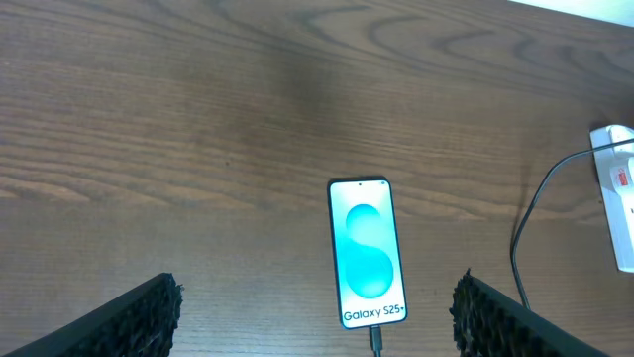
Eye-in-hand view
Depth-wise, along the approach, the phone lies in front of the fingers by 19.9 cm.
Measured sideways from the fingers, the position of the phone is 5.4 cm right.
